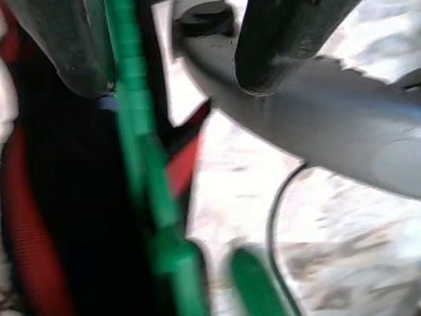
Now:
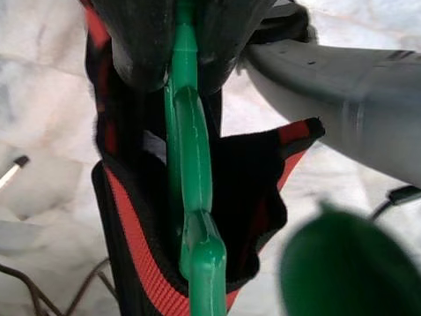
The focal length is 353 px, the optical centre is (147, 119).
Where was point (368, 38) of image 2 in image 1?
hidden
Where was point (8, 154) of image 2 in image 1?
out of view
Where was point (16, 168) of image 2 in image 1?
out of view
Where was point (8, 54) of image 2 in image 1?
out of view
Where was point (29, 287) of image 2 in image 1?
out of view
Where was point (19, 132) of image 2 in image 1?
out of view
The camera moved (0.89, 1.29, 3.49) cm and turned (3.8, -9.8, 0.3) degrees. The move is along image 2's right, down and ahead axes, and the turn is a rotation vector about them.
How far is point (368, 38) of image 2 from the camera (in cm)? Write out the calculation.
In image 1: hidden, so can't triangulate
Estimated depth: about 79.8 cm
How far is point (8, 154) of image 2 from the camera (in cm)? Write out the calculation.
In image 1: out of view, so can't triangulate
Estimated depth: about 97.2 cm
